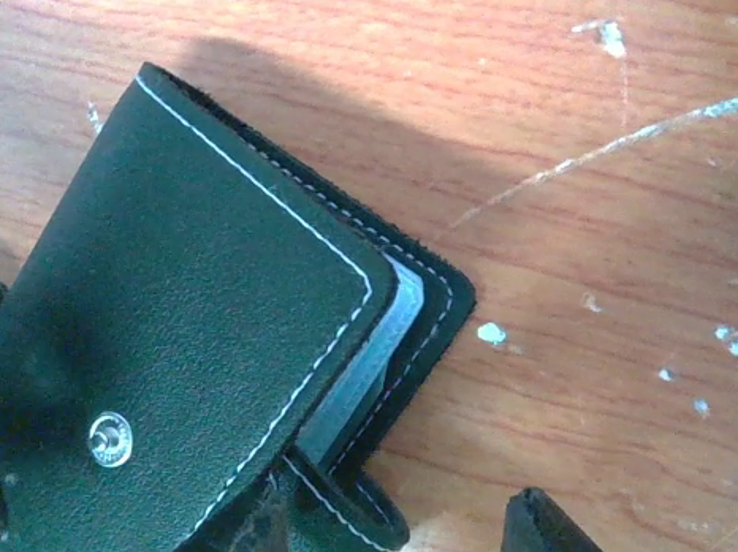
I want to know how far the surface at (710, 165) is from the camera. Around 0.102 m.
How far apart are the surface at (298, 260) and the surface at (569, 304) in real space, point to point? Just about 0.049 m.
What's the length of the vector from the surface at (181, 353) to the surface at (578, 26)? Approximately 0.088 m.
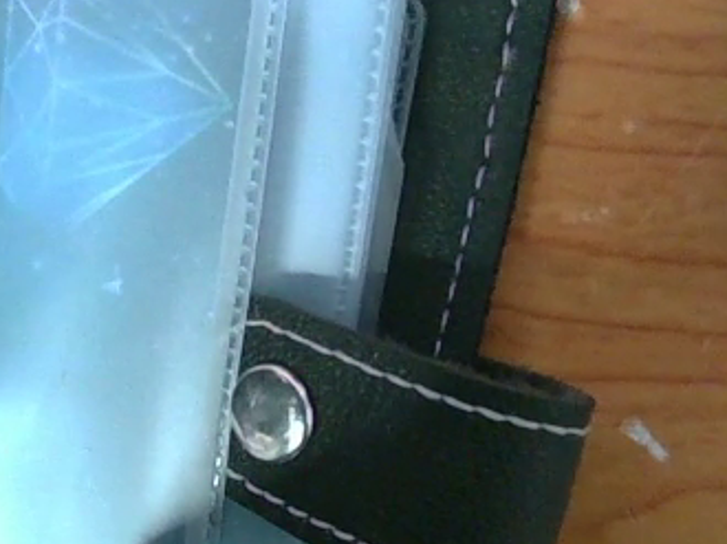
I want to know how far the surface at (172, 111) is from the camera. Around 0.087 m.
How far apart are the surface at (225, 131) and the surface at (595, 421) in real space, point to point? Just about 0.047 m.
What's the length of the vector from the surface at (311, 355) to the surface at (172, 111)? Approximately 0.029 m.
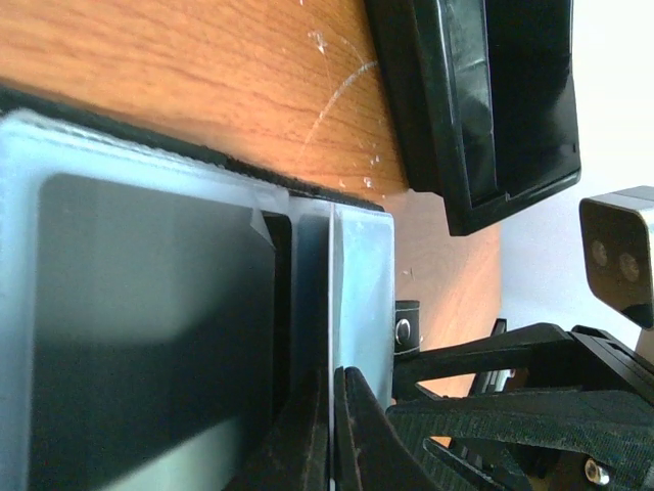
I want to know how far the surface at (133, 325) is from the camera. Around 0.062 m.
How far apart are the surface at (475, 206) and the surface at (180, 118) in real space, point to point? Just about 0.140 m.
What's the length of the vector from the surface at (168, 240) to the surface at (114, 77)? Approximately 0.029 m.
